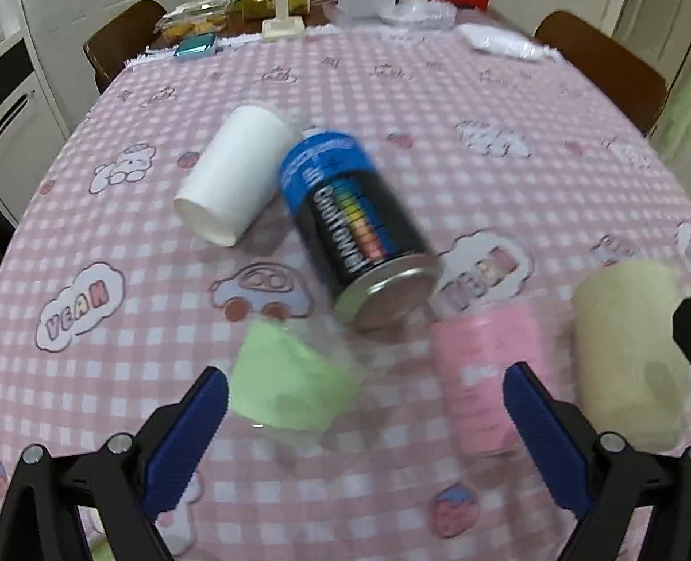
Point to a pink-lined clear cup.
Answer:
[482, 374]

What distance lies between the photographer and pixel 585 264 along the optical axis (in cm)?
23.6

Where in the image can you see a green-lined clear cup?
[293,386]

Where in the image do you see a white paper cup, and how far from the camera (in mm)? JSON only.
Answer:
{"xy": [235, 173], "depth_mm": 209}

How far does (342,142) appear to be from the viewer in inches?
8.11

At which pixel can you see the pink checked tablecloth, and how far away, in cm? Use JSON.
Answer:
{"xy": [477, 144], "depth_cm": 31.1}

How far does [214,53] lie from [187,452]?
0.56m

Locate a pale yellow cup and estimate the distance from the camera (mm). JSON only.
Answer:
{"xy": [629, 345], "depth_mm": 136}

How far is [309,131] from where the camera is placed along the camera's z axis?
1.032ft

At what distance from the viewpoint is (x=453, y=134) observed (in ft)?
1.05

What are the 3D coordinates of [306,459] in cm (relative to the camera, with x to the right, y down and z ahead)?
(-2.1, 9.4, 16.9)

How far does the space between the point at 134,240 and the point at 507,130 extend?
0.38m

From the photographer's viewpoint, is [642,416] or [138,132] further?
[138,132]

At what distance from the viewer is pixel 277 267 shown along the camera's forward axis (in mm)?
233

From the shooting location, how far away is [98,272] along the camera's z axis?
228 millimetres

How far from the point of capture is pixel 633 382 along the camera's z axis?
0.13 m

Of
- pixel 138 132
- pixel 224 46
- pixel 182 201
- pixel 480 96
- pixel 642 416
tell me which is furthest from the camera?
pixel 224 46

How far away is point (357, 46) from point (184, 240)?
391mm

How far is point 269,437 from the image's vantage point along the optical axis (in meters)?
0.18

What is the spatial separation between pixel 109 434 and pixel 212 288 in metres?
0.12

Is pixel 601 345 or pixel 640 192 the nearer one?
pixel 601 345

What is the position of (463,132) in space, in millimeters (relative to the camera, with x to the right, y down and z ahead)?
(118, -149, 320)
